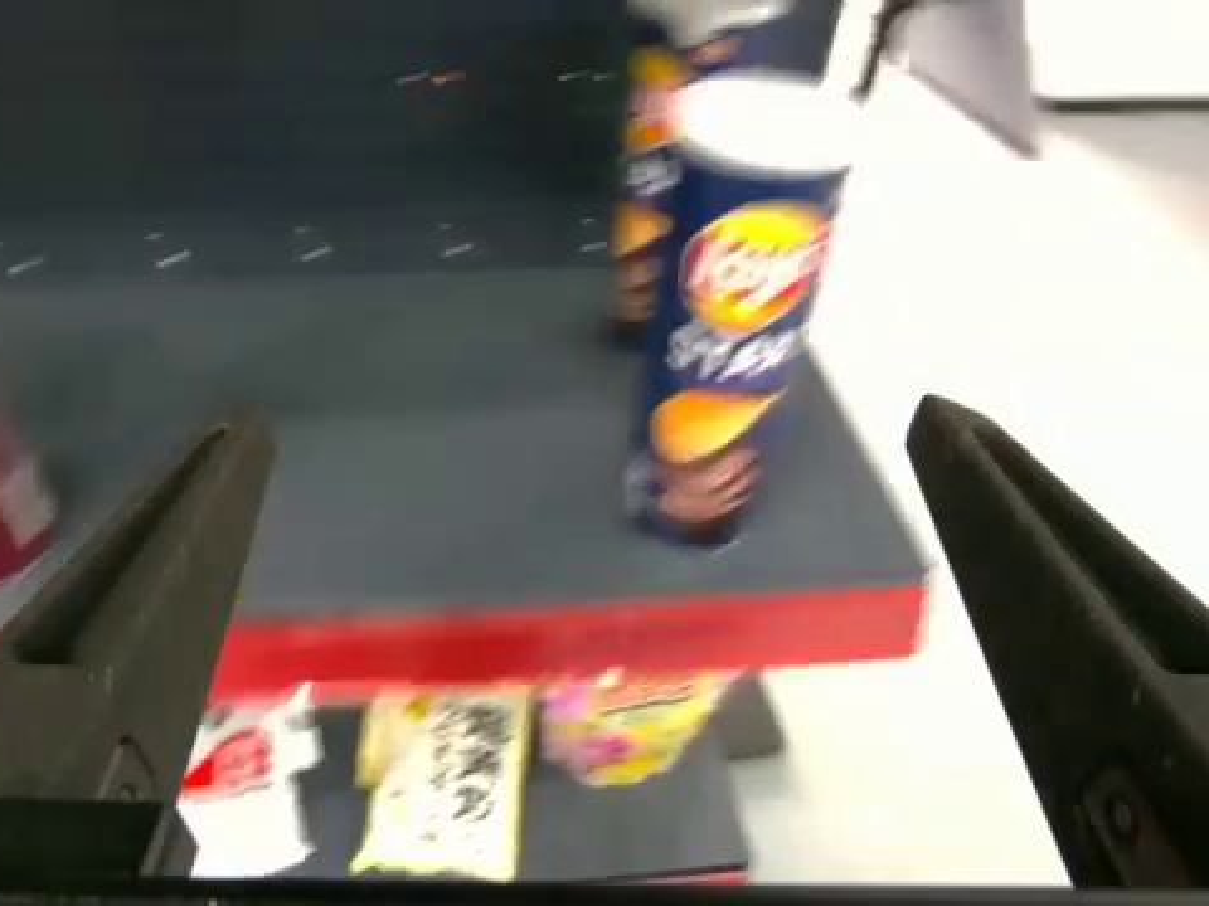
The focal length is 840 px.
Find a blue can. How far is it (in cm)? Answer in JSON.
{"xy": [764, 127], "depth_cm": 29.9}
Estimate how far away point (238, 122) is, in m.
0.54
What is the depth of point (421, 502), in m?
0.43
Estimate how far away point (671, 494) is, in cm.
38.7
